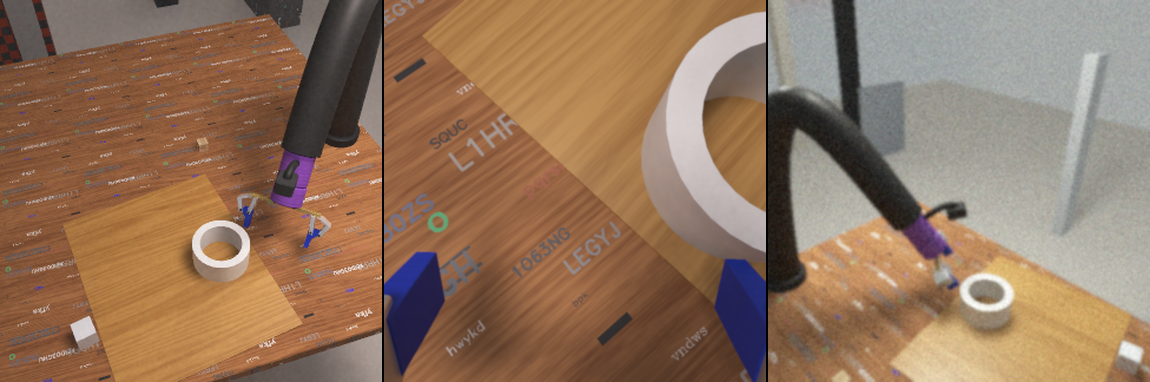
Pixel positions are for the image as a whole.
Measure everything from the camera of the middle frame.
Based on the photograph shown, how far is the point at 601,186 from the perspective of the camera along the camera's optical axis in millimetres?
174

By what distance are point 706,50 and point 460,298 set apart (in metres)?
0.157

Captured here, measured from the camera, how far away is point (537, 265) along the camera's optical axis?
168 millimetres

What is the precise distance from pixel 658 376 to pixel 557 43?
0.592 ft

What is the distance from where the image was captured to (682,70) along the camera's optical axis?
135 mm

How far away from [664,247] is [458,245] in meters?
0.103

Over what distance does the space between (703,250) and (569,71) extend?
0.118m

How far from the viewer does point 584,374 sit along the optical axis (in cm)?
15.8

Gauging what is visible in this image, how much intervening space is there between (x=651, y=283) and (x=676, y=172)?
6.6 cm

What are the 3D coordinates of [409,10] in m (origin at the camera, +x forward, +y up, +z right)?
(0.197, 0.105, -0.096)

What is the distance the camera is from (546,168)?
0.179 metres

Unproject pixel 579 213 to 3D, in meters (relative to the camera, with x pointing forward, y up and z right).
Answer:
(0.174, -0.011, 0.002)

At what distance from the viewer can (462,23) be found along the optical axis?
0.193 metres

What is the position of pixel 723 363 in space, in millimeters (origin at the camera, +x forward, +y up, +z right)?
(160, -82, 71)

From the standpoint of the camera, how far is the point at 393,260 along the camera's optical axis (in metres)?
0.168

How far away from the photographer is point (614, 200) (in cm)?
17.3

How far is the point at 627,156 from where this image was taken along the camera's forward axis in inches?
7.00
